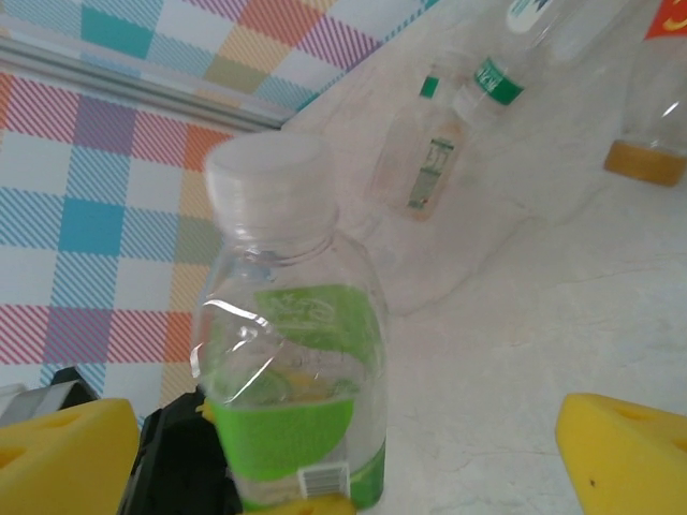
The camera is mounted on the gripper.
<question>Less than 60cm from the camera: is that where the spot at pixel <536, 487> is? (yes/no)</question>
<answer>yes</answer>
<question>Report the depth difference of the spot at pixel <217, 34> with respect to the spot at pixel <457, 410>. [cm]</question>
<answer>20.2cm</answer>
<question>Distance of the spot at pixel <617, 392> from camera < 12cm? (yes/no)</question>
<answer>no</answer>
